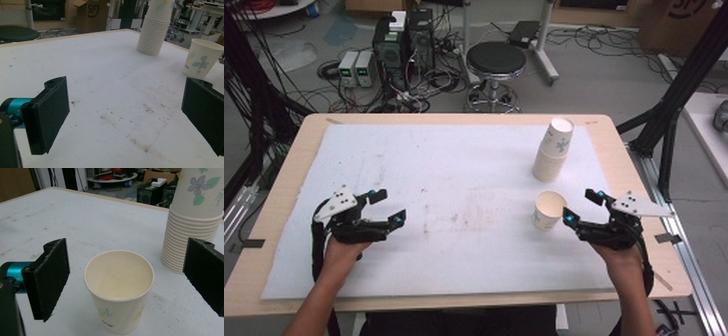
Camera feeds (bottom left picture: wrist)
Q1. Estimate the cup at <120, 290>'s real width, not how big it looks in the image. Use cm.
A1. 6.4 cm.

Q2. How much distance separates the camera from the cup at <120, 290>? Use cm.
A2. 21.4 cm.

